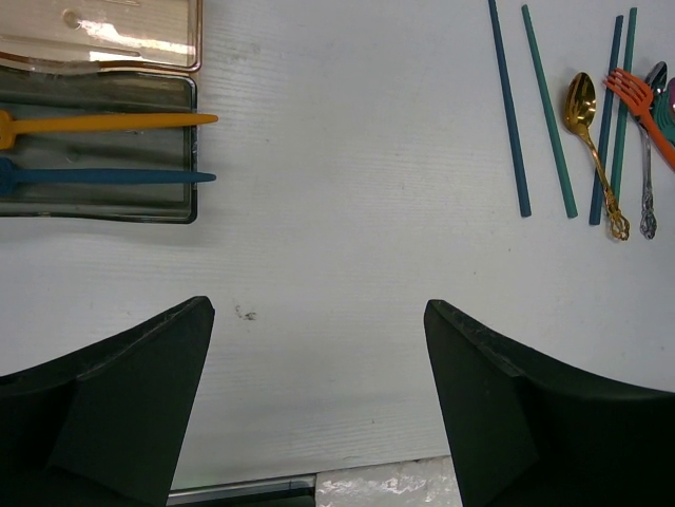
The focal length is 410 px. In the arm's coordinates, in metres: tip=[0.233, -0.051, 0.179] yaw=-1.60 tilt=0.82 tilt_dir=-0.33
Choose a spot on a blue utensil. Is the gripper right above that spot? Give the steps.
Blue utensil: at (105, 176)
Going straight down, the gripper lands at: (259, 259)
Offset right in the picture ≈ -0.092 m
Offset up in the picture ≈ 0.054 m
Picture right, in the arm's axes = (cos(yaw), sin(yaw)) = (cos(-1.60), sin(-1.60)) = (-0.029, -1.000)
Picture up, in the arm's axes = (-sin(yaw), cos(yaw)) = (1.000, -0.029)
Move = offset right · picture right + offset up · picture up = -0.092 · (-0.029, -1.000) + 0.054 · (1.000, -0.029) = (0.057, 0.090) m
New position = tip + move = (0.233, -0.051) + (0.057, 0.090) = (0.290, 0.039) m
Length of the move = √(0.057² + 0.090²) = 0.107 m
Lined up (within 0.02 m)? 0.107 ≥ 0.02, so no
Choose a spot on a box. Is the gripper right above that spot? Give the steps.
Box: at (105, 147)
Going straight down, the gripper lands at: (259, 259)
Offset right in the picture ≈ -0.099 m
Offset up in the picture ≈ 0.077 m
Picture right, in the arm's axes = (cos(yaw), sin(yaw)) = (cos(-1.60), sin(-1.60)) = (-0.029, -1.000)
Picture up, in the arm's axes = (-sin(yaw), cos(yaw)) = (1.000, -0.029)
Move = offset right · picture right + offset up · picture up = -0.099 · (-0.029, -1.000) + 0.077 · (1.000, -0.029) = (0.080, 0.097) m
New position = tip + move = (0.233, -0.051) + (0.080, 0.097) = (0.313, 0.046) m
Length of the move = √(0.080² + 0.097²) = 0.126 m
Lined up (within 0.02 m)? 0.126 ≥ 0.02, so no
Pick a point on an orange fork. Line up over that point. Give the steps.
Orange fork: at (639, 101)
Going straight down, the gripper lands at: (259, 259)
Offset right in the picture ≈ 0.339 m
Offset up in the picture ≈ 0.137 m
Picture right, in the arm's axes = (cos(yaw), sin(yaw)) = (cos(-1.60), sin(-1.60)) = (-0.029, -1.000)
Picture up, in the arm's axes = (-sin(yaw), cos(yaw)) = (1.000, -0.029)
Move = offset right · picture right + offset up · picture up = 0.339 · (-0.029, -1.000) + 0.137 · (1.000, -0.029) = (0.127, -0.343) m
New position = tip + move = (0.233, -0.051) + (0.127, -0.343) = (0.360, -0.394) m
Length of the move = √(0.127² + (-0.343)²) = 0.366 m
Lined up before moving (within 0.02 m)? 0.366 ≥ 0.02, so no
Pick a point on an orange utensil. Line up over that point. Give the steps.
Orange utensil: at (115, 124)
Going straight down, the gripper lands at: (259, 259)
Offset right in the picture ≈ -0.087 m
Offset up in the picture ≈ 0.086 m
Picture right, in the arm's axes = (cos(yaw), sin(yaw)) = (cos(-1.60), sin(-1.60)) = (-0.029, -1.000)
Picture up, in the arm's axes = (-sin(yaw), cos(yaw)) = (1.000, -0.029)
Move = offset right · picture right + offset up · picture up = -0.087 · (-0.029, -1.000) + 0.086 · (1.000, -0.029) = (0.089, 0.085) m
New position = tip + move = (0.233, -0.051) + (0.089, 0.085) = (0.322, 0.034) m
Length of the move = √(0.089² + 0.085²) = 0.123 m
Lined up before moving (within 0.02 m)? 0.123 ≥ 0.02, so no
